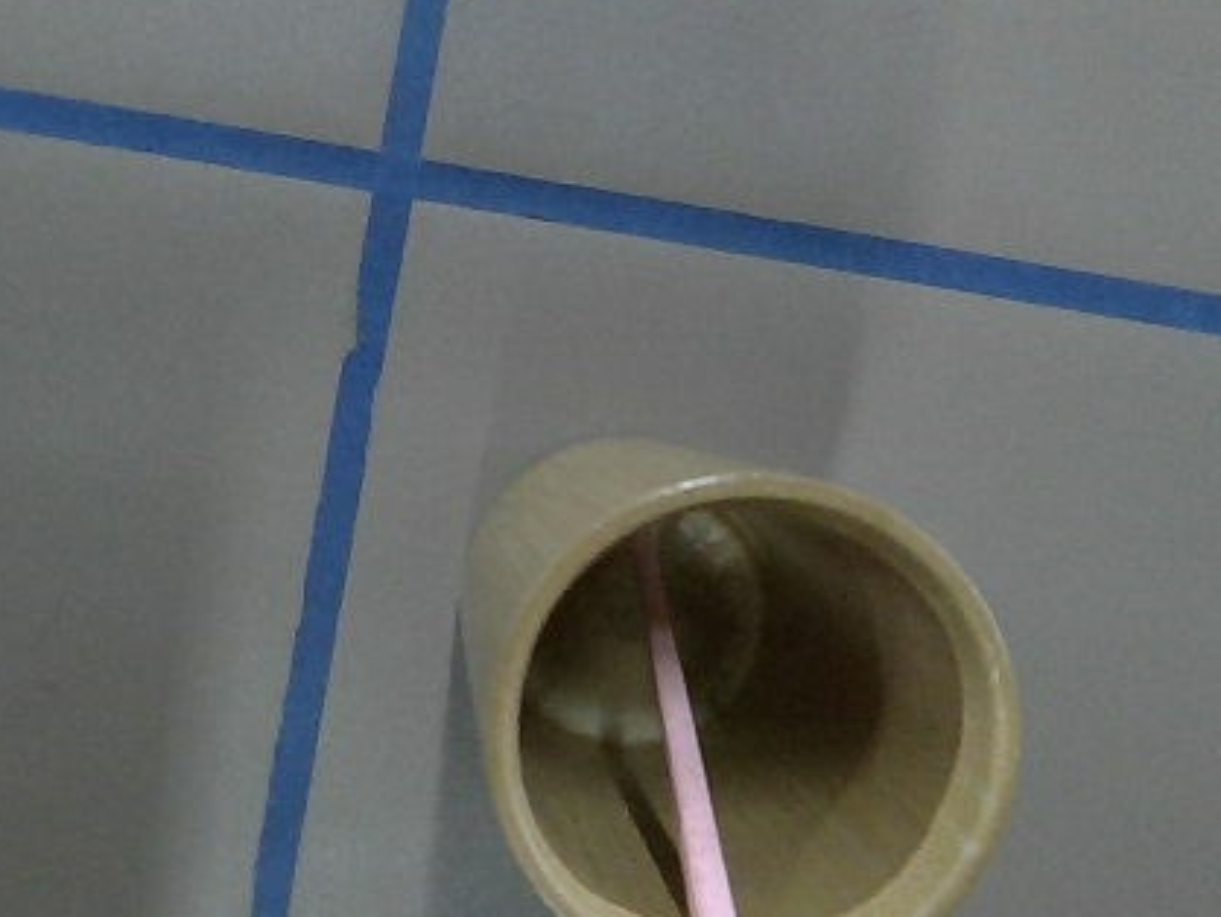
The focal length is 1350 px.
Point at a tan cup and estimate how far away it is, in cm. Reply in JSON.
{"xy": [842, 646], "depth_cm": 27.7}
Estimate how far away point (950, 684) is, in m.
0.220
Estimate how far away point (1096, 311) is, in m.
0.340
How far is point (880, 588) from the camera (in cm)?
23.7
